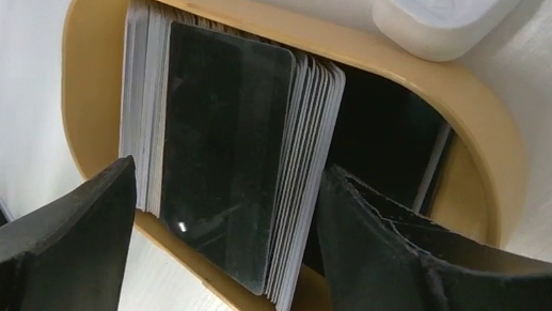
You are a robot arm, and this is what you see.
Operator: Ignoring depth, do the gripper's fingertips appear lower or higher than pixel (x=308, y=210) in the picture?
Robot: higher
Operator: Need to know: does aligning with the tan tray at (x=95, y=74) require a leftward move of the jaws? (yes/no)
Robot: yes
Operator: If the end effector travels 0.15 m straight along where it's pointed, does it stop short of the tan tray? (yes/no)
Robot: no
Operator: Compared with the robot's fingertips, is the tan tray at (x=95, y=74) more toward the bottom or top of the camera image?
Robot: top
